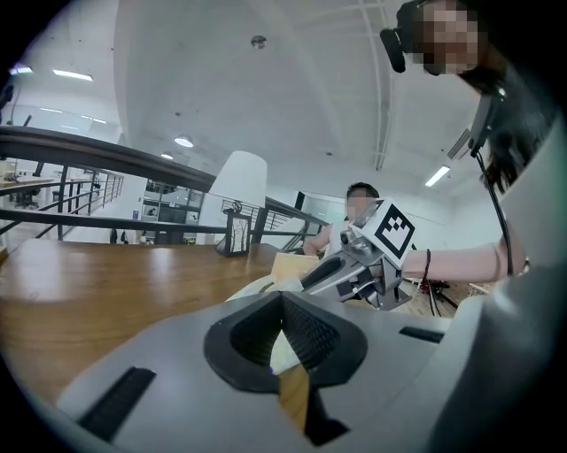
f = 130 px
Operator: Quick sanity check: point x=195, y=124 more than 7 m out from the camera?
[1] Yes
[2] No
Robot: [2] No
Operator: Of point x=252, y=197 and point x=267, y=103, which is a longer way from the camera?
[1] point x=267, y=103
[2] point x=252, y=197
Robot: [1] point x=267, y=103
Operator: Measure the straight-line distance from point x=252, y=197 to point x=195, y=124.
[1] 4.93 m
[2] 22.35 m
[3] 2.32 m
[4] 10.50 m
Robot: [1] 4.93 m
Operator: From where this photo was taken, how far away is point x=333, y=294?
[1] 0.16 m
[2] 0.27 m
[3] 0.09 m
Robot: [1] 0.16 m
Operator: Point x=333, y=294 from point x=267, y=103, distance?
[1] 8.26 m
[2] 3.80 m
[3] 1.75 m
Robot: [2] 3.80 m
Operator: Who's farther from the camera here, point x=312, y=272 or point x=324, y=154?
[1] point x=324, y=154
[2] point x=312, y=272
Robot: [1] point x=324, y=154
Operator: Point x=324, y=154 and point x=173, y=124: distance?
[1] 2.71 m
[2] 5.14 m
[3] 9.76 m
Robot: [2] 5.14 m
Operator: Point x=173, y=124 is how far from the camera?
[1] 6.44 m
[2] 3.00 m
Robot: [2] 3.00 m
